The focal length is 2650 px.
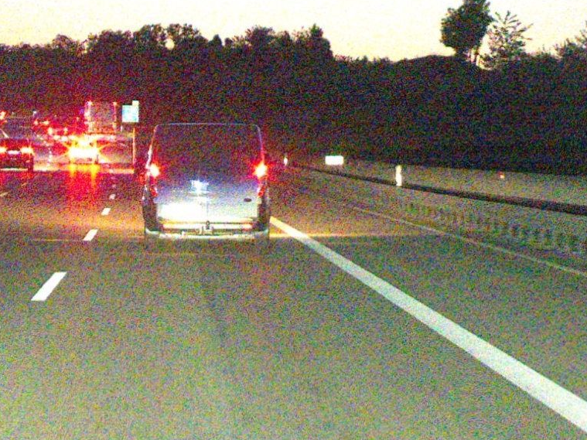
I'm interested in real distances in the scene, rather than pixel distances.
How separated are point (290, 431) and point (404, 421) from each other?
920 millimetres

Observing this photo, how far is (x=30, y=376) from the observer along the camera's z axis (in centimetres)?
1808

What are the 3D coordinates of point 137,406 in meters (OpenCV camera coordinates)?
(-0.95, 1.13, 16.10)

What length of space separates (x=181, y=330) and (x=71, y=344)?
2.22 metres

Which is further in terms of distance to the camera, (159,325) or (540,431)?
(159,325)

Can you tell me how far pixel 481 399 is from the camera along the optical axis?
16768 millimetres

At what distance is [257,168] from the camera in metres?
38.9

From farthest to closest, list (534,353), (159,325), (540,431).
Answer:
(159,325) → (534,353) → (540,431)

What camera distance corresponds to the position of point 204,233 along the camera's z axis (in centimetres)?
3982

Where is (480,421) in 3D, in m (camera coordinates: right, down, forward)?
(1.08, 1.15, 15.40)

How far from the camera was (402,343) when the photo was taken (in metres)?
21.5

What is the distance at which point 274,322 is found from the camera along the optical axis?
23990mm

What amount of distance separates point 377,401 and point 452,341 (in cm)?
542

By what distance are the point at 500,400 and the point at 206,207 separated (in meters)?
22.3

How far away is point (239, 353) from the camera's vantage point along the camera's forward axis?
20151mm

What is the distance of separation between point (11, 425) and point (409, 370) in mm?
4611

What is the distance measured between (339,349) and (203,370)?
2.37 metres

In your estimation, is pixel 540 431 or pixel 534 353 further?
pixel 534 353

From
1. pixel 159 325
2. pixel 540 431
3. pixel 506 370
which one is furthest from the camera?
pixel 159 325

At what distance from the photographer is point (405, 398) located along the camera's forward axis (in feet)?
55.3

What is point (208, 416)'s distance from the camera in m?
15.6

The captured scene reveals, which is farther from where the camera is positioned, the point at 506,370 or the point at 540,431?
the point at 506,370

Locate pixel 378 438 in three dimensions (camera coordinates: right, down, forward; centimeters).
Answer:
(46, 118, 1437)
